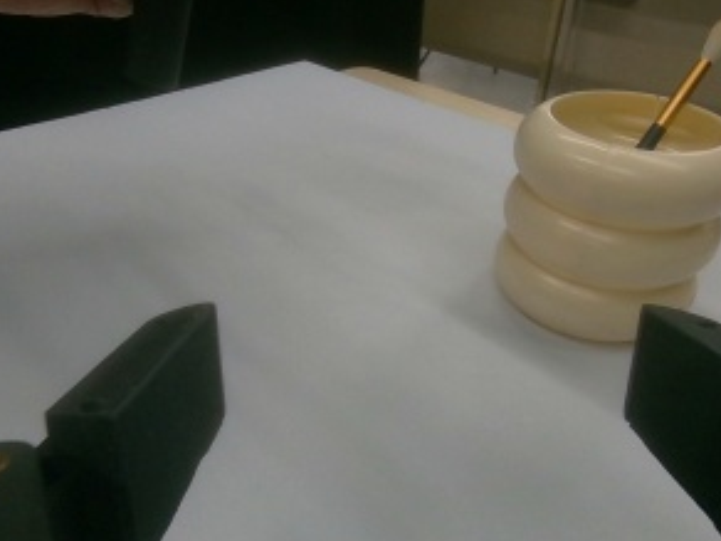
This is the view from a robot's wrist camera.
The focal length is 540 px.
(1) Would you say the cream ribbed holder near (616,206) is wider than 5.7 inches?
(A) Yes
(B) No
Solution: B
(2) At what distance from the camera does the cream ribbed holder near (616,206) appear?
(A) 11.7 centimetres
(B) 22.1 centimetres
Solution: B
